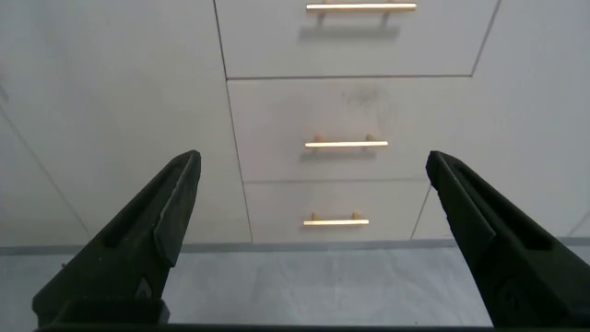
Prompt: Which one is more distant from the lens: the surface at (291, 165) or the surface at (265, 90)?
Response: the surface at (291, 165)

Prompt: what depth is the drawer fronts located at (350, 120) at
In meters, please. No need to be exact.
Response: 0.57 meters

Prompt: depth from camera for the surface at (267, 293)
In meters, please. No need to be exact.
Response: 0.77 meters

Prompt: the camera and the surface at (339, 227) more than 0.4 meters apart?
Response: yes

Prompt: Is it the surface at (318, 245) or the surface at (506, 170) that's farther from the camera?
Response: the surface at (318, 245)

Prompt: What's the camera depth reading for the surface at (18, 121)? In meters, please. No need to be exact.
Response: 0.57 meters

